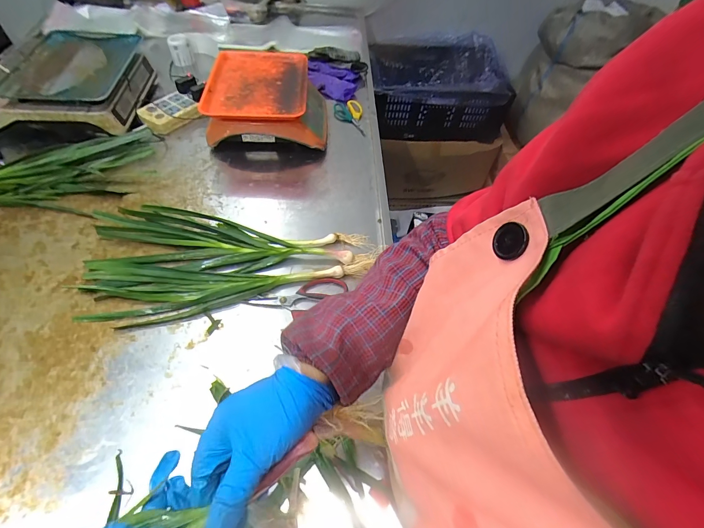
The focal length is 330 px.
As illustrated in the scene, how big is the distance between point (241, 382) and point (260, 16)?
1336 millimetres

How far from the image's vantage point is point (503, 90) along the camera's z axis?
135.9 cm

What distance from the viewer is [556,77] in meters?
1.287

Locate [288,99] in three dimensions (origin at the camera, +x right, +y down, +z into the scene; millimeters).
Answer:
(-151, -388, 786)

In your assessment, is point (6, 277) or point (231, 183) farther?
point (231, 183)

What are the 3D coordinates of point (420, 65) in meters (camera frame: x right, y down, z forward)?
(0.314, -0.904, 1.520)

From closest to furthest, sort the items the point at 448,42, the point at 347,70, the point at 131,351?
the point at 131,351 → the point at 347,70 → the point at 448,42

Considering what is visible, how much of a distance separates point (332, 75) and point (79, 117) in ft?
2.202

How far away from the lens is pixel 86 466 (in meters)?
0.450

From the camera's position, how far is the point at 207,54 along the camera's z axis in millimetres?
1080

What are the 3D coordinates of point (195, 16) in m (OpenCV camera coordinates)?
(-0.557, -0.883, 1.189)

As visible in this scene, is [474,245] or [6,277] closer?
[474,245]

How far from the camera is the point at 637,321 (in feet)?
0.398

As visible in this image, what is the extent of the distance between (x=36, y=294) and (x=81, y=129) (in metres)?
0.448

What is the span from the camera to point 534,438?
5.24 inches

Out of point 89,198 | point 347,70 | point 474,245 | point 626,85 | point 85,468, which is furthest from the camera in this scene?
point 347,70

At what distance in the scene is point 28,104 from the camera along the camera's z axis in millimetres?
742

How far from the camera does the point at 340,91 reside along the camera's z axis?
3.326 feet

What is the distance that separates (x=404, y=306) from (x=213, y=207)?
1.864 ft

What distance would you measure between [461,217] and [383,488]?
371mm

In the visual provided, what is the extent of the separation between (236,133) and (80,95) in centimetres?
33.6

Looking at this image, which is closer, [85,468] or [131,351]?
[85,468]

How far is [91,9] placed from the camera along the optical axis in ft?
3.836
